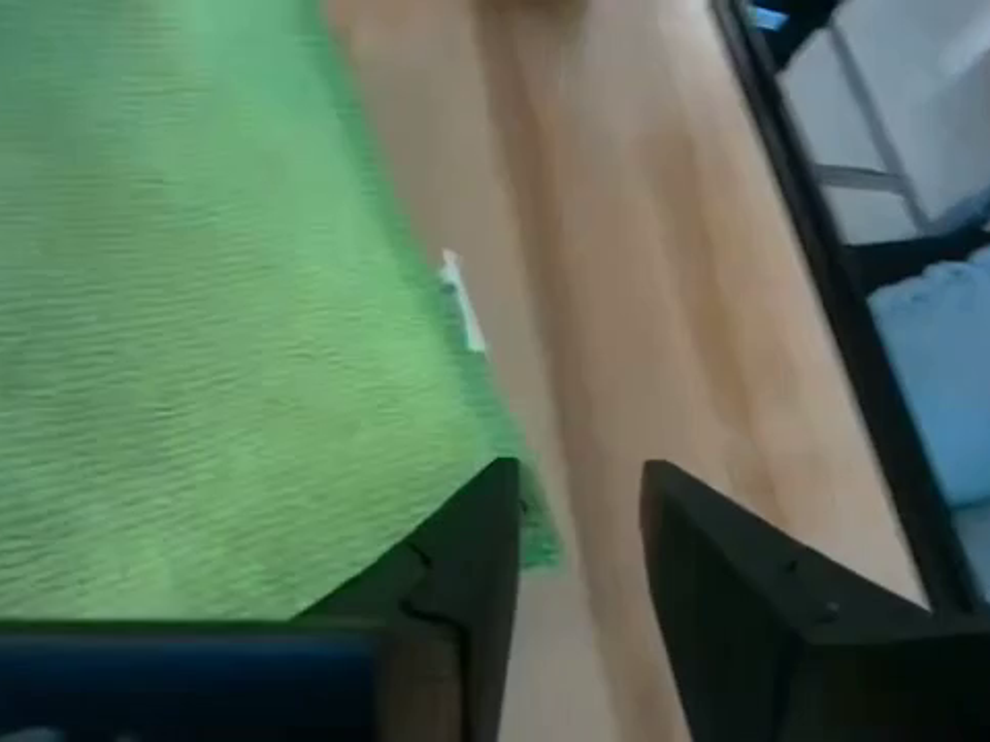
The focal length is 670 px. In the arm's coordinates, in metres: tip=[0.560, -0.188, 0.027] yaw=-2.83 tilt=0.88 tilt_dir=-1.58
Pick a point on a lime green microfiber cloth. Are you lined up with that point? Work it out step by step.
Lime green microfiber cloth: pixel (184, 409)
Going straight down, the gripper lands at: (562, 513)
Offset right in the picture ≈ -0.064 m
Offset up in the picture ≈ 0.010 m
Picture right, in the arm's axes = (cos(yaw), sin(yaw)) = (cos(-2.83), sin(-2.83)) = (-0.952, -0.307)
Picture up, in the arm's axes = (-sin(yaw), cos(yaw)) = (0.307, -0.952)
Move = offset right * picture right + offset up * picture up = -0.064 * (-0.952, -0.307) + 0.010 * (0.307, -0.952) = (0.064, 0.010) m
Goal = tip + move = (0.560, -0.188) + (0.064, 0.010) = (0.624, -0.178) m
Distance to move = sqrt(0.064^2 + 0.010^2) = 0.065 m
Lined up (within 0.02 m)? 0.065 >= 0.02, so no
